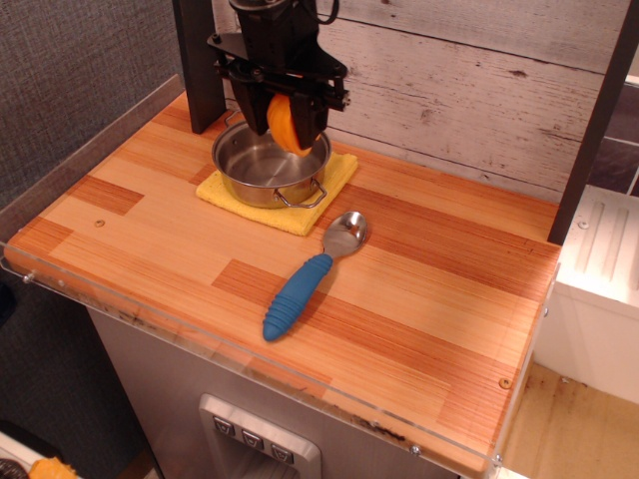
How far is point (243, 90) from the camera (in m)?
0.409
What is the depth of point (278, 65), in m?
0.378
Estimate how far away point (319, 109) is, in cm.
39.9
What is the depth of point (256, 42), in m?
0.372
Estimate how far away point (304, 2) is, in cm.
37.2
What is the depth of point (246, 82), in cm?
40.4
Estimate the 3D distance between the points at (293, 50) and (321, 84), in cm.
2.8
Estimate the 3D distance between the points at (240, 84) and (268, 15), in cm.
6.6
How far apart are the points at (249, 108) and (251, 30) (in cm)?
6.5
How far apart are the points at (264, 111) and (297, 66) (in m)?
0.065
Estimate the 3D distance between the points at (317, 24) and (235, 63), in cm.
6.0
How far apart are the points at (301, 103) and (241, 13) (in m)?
0.067
